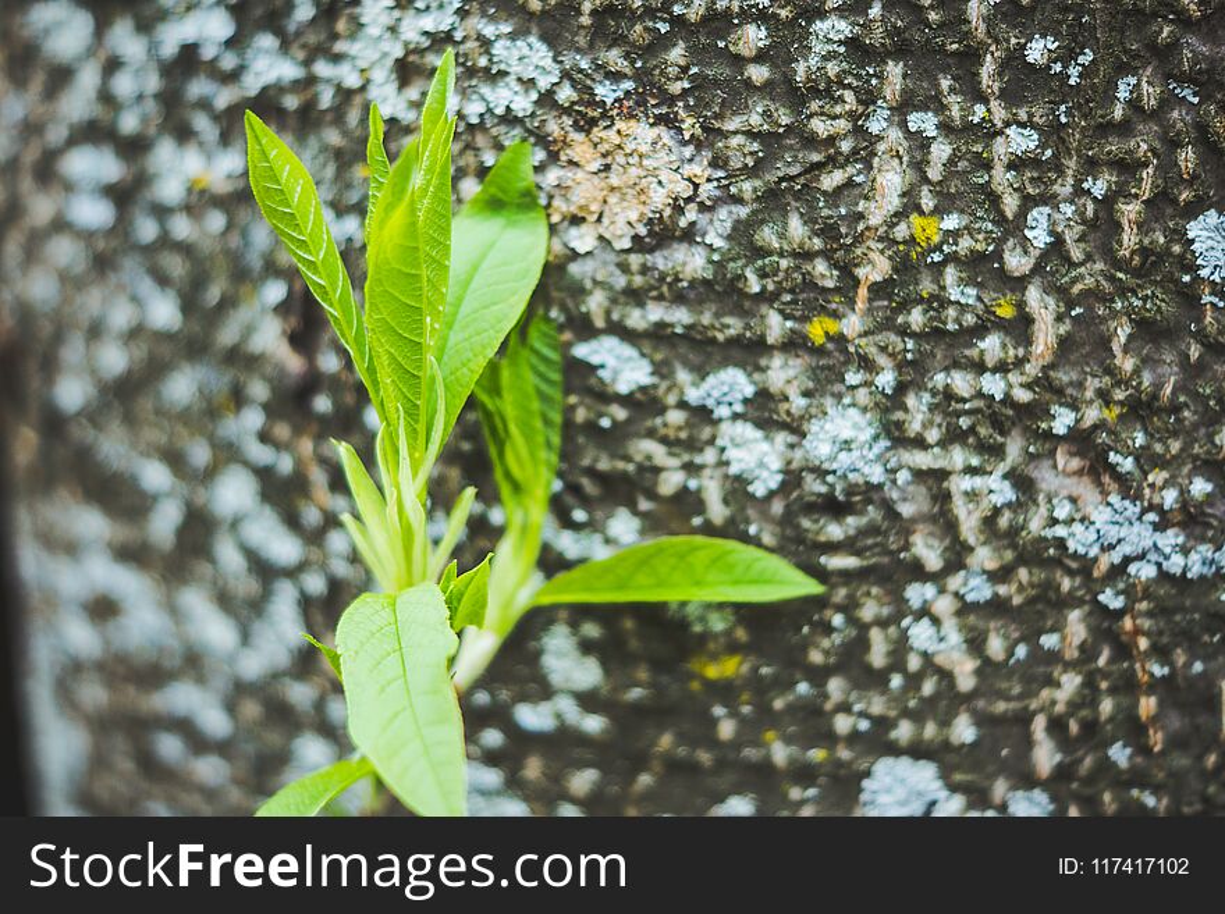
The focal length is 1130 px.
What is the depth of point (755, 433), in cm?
17.0
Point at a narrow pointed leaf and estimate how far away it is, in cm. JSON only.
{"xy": [414, 265], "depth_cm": 13.7}
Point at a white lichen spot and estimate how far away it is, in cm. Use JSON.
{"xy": [906, 789], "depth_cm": 18.1}
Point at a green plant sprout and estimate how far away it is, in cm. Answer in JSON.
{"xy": [419, 408], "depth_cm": 14.5}
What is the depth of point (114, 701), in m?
0.235
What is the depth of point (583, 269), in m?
0.169
